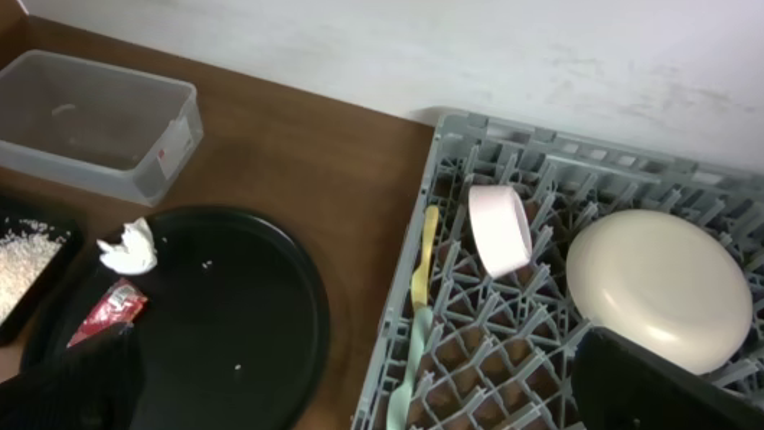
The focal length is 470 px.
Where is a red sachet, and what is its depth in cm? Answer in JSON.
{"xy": [121, 303], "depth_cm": 59.1}
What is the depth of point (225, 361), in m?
0.564
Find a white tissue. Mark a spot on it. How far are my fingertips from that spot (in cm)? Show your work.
Where the fingertips would meet: at (357, 349), depth ≈ 9.5 cm
White tissue: at (127, 257), depth ≈ 61.3 cm
Ahead = object depth − fingertip depth = 61.3 − 9.5 = 51.8 cm
Right of the fingertips ≈ -30.4 cm
Down from the fingertips ≈ 7.0 cm
Distance = √(ahead² + right² + down²) = √(51.8² + (-30.4)² + 7.0²) = 60.5 cm
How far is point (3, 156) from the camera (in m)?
0.692
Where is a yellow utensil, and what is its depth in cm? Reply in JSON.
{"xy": [431, 215], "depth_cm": 65.4}
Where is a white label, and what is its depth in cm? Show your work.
Position in the image: (179, 142)
Edge pixels: (163, 173), (187, 122)
Span in the image = √((187 − 163)² + (173 − 122)²) = 56 px
Actual span ≈ 8.5 cm
Distance from the camera = focal length × actual span / span in the image = 470 × 8.5 / 56 = 71.3 cm
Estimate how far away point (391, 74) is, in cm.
75.7
